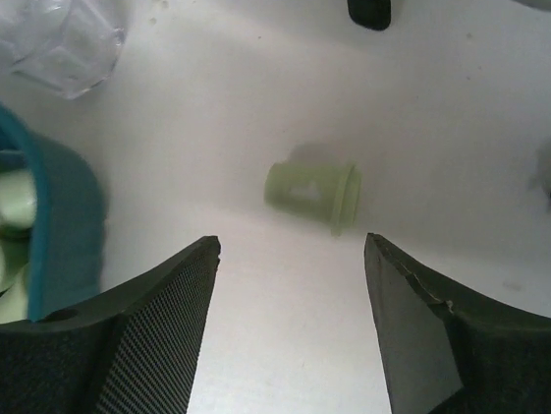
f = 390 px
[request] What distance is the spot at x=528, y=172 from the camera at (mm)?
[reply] The spot at x=528, y=172 is at a depth of 191 millimeters.
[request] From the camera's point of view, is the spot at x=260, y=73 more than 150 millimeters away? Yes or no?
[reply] yes
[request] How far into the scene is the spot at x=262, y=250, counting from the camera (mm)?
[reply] From the look of it, the spot at x=262, y=250 is 204 millimeters from the camera.
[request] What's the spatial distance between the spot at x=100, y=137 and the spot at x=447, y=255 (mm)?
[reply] The spot at x=100, y=137 and the spot at x=447, y=255 are 197 millimeters apart.
